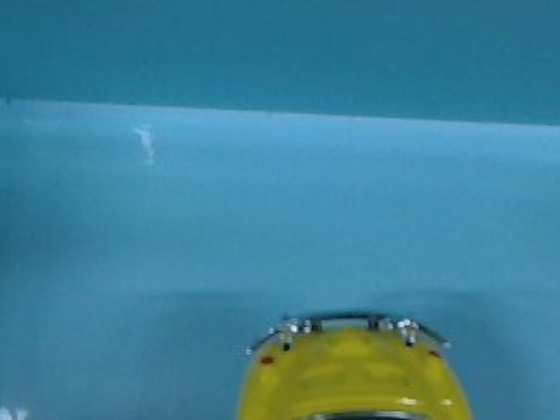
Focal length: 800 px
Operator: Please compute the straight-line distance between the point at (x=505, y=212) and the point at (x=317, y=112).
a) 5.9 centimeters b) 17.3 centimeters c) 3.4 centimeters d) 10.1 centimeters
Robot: a
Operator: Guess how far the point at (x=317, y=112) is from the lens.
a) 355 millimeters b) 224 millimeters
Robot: b
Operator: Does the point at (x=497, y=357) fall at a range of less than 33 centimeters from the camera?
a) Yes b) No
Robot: a
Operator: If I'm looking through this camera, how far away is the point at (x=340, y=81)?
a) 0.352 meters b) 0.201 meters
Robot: b
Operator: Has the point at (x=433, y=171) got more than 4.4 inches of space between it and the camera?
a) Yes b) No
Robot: a
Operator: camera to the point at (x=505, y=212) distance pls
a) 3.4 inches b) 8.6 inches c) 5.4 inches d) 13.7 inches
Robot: b
